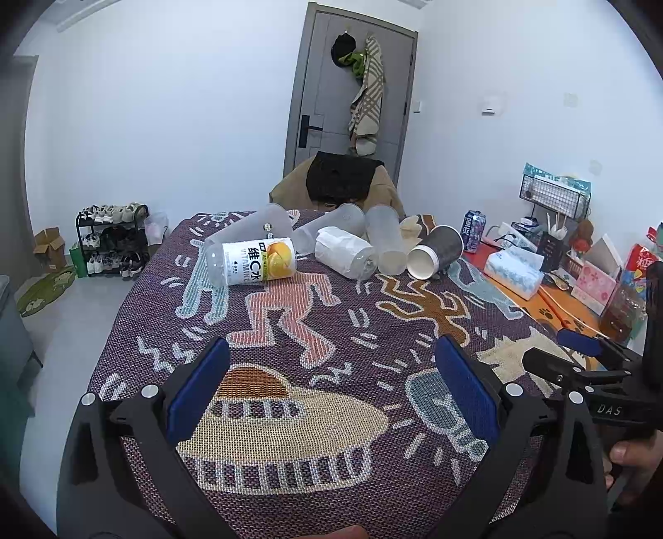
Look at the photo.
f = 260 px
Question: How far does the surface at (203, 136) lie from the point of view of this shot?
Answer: 142.6 cm

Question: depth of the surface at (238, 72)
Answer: 127.0 cm

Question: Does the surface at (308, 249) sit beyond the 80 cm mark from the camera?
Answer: No

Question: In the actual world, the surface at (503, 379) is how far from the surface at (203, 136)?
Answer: 191.4 cm

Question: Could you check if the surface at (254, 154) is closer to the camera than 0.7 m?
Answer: No

